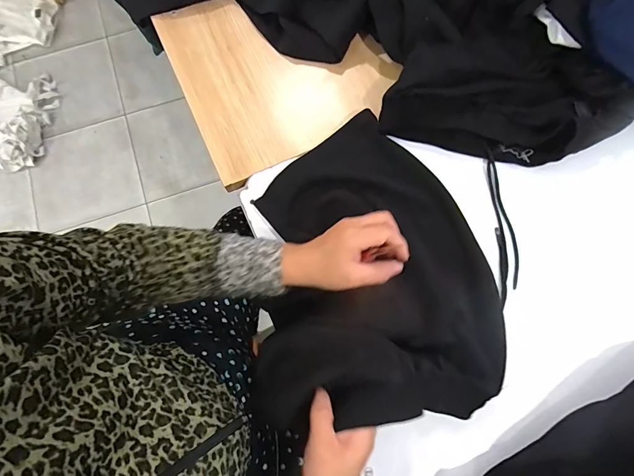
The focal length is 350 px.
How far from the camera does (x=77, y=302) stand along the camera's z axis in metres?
0.280

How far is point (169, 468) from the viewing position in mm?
255

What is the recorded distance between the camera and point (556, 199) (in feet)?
1.689

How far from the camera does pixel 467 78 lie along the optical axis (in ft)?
1.626

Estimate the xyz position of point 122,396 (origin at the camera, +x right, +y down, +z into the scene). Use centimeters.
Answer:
(-14.5, 11.8, 26.0)

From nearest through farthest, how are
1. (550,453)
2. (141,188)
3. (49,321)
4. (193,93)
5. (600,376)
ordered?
(49,321)
(550,453)
(600,376)
(193,93)
(141,188)

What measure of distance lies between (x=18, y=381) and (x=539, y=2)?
2.309 ft

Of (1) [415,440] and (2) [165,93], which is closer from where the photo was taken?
(1) [415,440]

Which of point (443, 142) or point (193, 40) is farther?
point (193, 40)

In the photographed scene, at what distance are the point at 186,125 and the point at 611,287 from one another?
4.392 feet

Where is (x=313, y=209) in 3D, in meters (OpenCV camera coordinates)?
(-0.005, -0.042, 0.502)

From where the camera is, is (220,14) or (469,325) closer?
(469,325)

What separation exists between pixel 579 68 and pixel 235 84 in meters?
0.512

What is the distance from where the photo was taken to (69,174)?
1315mm

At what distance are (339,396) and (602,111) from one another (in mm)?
521

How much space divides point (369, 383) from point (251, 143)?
1.234ft

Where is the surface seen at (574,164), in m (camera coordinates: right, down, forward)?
(0.384, -0.109, 0.524)

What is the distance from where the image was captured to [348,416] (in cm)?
34.0

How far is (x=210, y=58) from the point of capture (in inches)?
23.35

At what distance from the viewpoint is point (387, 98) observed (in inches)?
19.80

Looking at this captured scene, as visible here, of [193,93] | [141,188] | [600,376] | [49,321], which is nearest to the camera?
[49,321]

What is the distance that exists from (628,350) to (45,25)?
2.007 m

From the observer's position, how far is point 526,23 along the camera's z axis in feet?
1.671
